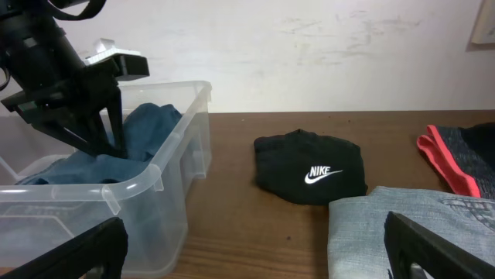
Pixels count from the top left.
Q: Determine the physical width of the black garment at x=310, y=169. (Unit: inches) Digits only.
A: 6.1
